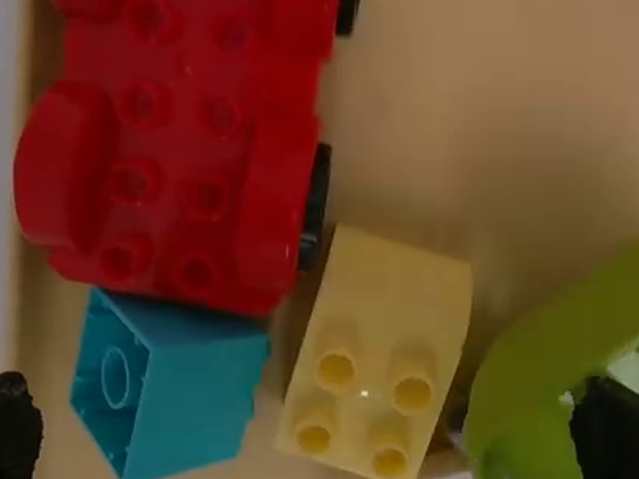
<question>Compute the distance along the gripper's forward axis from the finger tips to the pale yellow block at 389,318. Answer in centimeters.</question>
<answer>3</answer>
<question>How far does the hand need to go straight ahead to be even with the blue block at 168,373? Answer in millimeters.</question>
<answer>25</answer>
